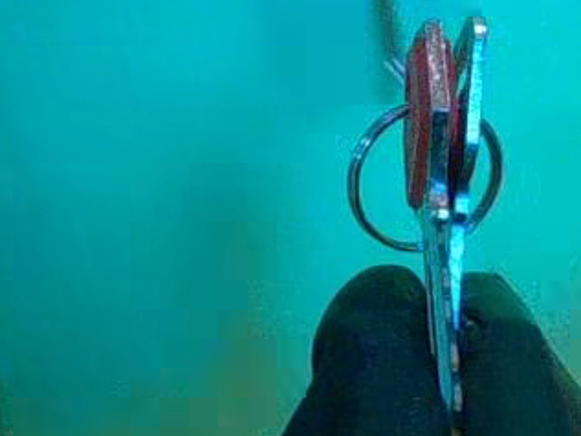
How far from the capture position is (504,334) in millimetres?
73

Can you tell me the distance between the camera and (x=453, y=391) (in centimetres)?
7.1

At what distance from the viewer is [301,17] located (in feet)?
0.359

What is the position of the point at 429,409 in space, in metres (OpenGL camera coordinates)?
(0.013, -0.018, -0.069)

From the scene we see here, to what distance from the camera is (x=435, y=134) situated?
0.078m

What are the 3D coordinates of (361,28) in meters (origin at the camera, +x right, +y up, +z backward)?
(0.011, 0.029, -0.115)

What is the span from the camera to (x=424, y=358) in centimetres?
7.4

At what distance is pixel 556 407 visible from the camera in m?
0.065

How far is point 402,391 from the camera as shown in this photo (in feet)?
0.230

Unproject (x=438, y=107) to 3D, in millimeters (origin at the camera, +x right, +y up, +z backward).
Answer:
(16, 12, -78)

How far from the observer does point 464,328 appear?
3.00 inches

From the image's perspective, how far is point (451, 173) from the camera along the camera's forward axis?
0.078 metres
